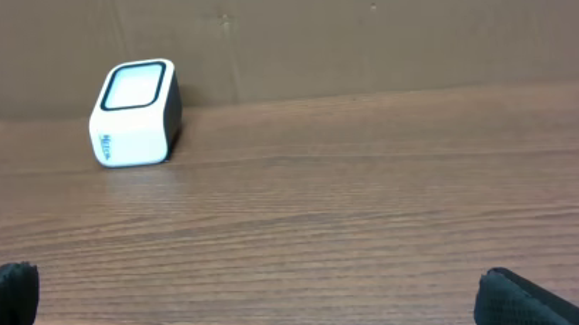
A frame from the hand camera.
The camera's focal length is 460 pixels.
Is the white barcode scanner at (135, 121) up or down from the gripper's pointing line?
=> The gripper should go down.
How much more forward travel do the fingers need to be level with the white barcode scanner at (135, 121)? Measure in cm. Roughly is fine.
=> That'd be 39 cm.
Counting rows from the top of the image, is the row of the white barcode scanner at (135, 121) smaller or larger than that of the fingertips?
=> The row number is smaller for the white barcode scanner at (135, 121).
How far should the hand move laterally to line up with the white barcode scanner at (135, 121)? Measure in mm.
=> Maybe 139 mm left.
